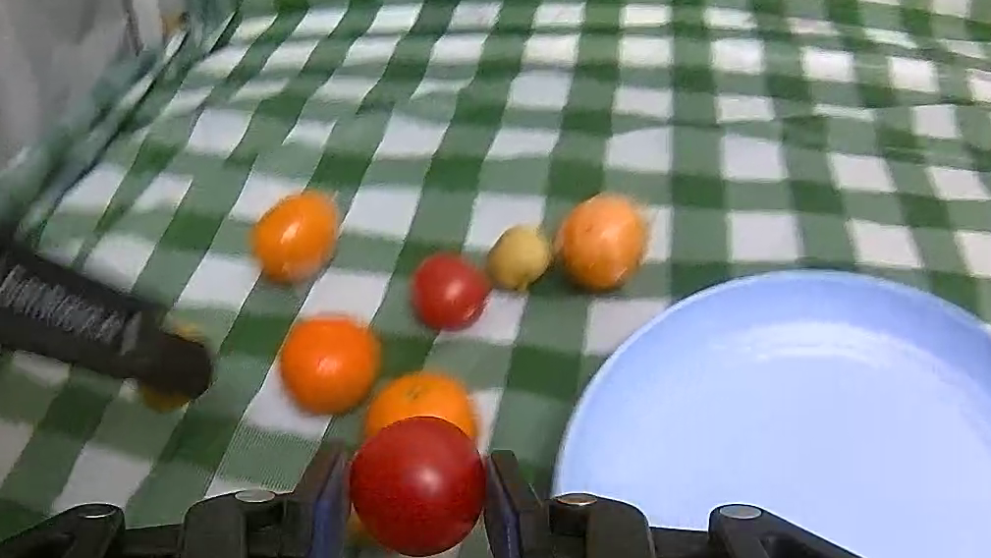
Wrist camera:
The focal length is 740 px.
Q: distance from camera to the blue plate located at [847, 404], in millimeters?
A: 234 millimeters
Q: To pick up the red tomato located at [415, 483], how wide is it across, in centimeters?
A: 2.5 centimeters
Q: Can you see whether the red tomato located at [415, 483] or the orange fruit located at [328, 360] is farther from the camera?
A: The orange fruit
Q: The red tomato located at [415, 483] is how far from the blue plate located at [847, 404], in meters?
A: 0.191 meters
